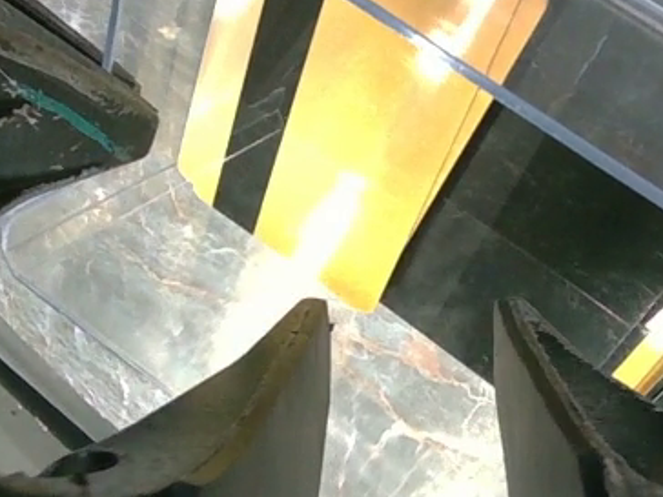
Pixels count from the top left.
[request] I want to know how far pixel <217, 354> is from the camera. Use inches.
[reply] ~9.9 inches.
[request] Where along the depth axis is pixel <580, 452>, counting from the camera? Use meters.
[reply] ~0.075 meters.
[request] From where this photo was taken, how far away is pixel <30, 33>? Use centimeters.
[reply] ~12.3 centimeters.
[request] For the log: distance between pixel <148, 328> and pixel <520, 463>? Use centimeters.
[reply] ~17.5 centimeters.
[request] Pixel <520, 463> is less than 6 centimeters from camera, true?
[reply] No.
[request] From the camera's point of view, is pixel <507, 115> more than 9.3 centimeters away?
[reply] Yes.
